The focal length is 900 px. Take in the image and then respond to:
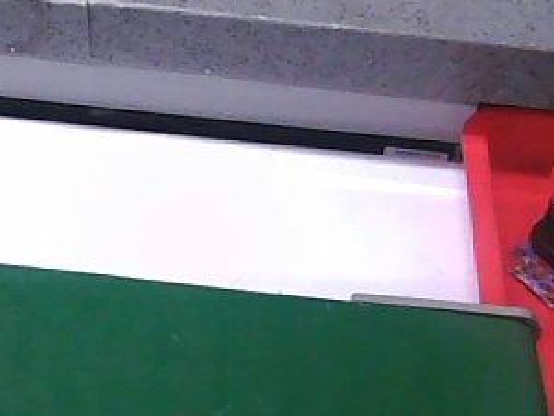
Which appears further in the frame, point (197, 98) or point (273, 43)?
point (197, 98)

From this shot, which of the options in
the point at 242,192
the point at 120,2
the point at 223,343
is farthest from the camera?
the point at 242,192

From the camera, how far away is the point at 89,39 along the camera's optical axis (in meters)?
0.503

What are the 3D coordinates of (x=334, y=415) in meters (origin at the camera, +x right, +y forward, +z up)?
(0.022, 0.354, -0.080)

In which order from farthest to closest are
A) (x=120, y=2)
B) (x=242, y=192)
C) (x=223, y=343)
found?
(x=242, y=192) → (x=120, y=2) → (x=223, y=343)

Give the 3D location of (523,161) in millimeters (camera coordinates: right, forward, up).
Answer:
(141, 552, 27)

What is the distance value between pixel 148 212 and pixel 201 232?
34mm

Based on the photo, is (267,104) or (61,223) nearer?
(61,223)

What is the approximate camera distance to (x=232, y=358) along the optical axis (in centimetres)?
36.7

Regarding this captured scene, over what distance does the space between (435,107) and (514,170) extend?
0.203ft

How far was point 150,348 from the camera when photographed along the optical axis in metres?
0.365

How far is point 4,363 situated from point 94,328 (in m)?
0.040

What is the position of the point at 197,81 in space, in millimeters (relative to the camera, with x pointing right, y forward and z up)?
(-47, 539, 75)

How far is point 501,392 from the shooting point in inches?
14.53

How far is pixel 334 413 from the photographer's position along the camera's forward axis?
13.96 inches

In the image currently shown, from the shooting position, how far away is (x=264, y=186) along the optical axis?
53.6cm

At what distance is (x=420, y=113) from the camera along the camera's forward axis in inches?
21.55

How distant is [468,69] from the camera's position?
501 millimetres

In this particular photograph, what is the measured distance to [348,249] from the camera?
0.507m

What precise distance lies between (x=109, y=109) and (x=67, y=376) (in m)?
0.254

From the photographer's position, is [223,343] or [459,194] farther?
[459,194]

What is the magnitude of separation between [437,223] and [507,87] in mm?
82

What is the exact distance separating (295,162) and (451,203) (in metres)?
0.093
